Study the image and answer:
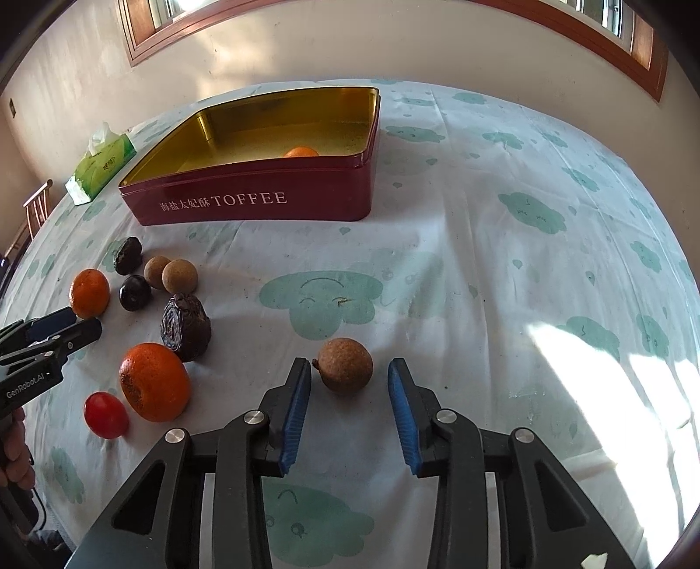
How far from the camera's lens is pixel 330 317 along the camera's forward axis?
5.72 inches

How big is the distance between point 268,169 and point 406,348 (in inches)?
5.25

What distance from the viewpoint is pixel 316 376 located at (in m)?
0.128

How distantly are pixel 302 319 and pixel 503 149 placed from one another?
0.287m

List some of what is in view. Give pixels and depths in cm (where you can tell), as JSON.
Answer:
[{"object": "bench", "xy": [38, 207]}, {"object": "red tomato", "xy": [106, 414]}, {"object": "brown round fruit", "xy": [345, 365], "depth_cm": 11.0}, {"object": "red toffee tin", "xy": [262, 201], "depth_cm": 17.4}]

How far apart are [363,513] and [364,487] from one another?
13mm

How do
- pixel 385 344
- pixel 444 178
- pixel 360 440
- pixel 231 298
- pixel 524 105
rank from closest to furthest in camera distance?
pixel 360 440, pixel 385 344, pixel 231 298, pixel 444 178, pixel 524 105

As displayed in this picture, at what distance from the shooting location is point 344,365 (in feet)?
0.360

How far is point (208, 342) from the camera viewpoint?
0.460 ft

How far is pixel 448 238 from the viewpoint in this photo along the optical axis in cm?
16.8

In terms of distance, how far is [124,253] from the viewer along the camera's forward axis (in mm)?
157

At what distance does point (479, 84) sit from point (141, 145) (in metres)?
0.734

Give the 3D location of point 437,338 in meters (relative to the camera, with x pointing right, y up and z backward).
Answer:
(0.046, -0.021, -0.132)

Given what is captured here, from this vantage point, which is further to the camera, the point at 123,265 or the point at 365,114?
the point at 365,114

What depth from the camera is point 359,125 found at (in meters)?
0.267

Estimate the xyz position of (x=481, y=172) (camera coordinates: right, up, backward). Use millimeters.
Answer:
(125, 116, -210)

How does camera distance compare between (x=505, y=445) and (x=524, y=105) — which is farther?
(x=524, y=105)

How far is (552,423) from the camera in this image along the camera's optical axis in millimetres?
103
